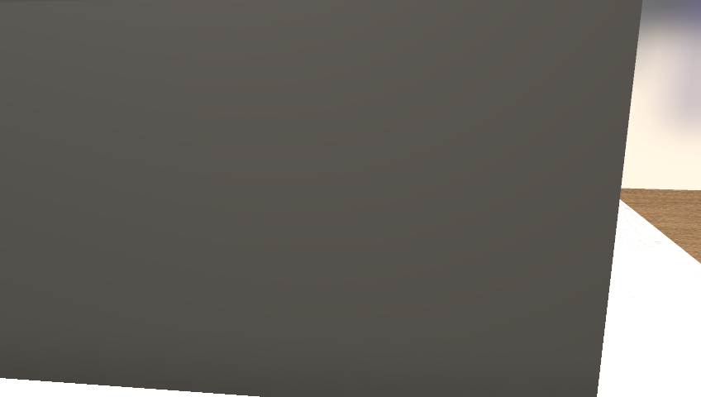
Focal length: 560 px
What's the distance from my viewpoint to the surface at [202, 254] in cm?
31.0 cm
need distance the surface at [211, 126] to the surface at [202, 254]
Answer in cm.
7.1 cm
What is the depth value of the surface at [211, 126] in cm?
29.2 cm
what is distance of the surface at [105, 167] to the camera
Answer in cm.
30.5 cm
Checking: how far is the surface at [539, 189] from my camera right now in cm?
27.8 cm
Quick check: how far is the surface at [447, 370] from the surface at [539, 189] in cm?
11.0 cm
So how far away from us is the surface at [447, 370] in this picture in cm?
30.8 cm
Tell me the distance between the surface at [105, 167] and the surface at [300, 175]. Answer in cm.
10.8 cm
